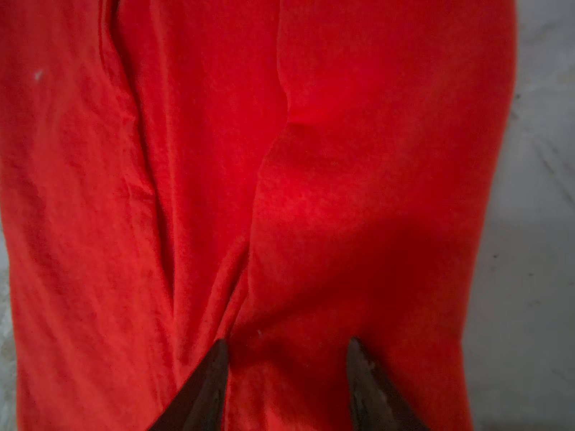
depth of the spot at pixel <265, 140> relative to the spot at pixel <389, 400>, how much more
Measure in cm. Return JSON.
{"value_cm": 3.8}
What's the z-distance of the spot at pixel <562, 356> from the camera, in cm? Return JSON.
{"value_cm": 7.9}
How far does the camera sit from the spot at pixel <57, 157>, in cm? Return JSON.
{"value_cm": 13.9}
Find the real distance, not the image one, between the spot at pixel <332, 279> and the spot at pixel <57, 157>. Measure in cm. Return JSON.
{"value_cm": 16.6}
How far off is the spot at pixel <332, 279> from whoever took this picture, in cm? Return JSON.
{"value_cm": 9.3}
